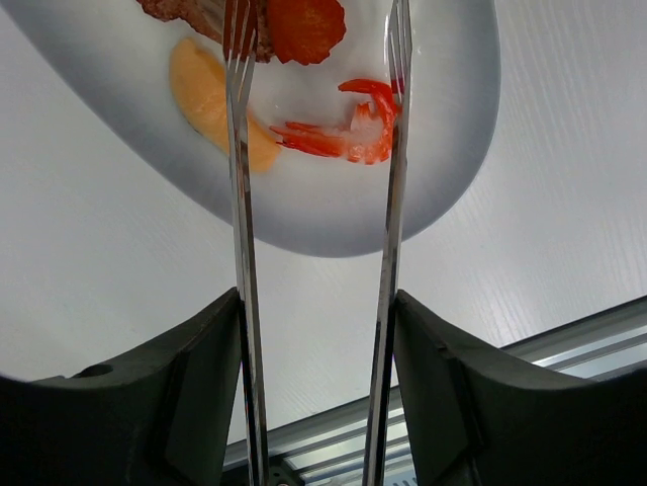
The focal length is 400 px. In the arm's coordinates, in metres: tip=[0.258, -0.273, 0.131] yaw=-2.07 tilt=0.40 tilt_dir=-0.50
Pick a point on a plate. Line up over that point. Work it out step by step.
Plate: at (319, 207)
Spot straight below the gripper: (321, 200)
Error right in the picture: about -0.002 m
Error up in the picture: about -0.003 m
Picture right, in the arm's axes = (cos(yaw), sin(yaw)) = (cos(-2.07), sin(-2.07)) = (-0.479, -0.878)
Picture up, in the arm's axes = (-sin(yaw), cos(yaw)) = (0.878, -0.479)
Move = error right * picture right + error up * picture up = -0.002 * (-0.479, -0.878) + (-0.003) * (0.878, -0.479) = (-0.002, 0.003) m
Target = tip + move = (0.258, -0.273) + (-0.002, 0.003) = (0.256, -0.270) m
Length of the move = sqrt((-0.002)^2 + 0.003^2) = 0.004 m
Lined up before the move (within 0.02 m)? 0.004 < 0.02, so yes
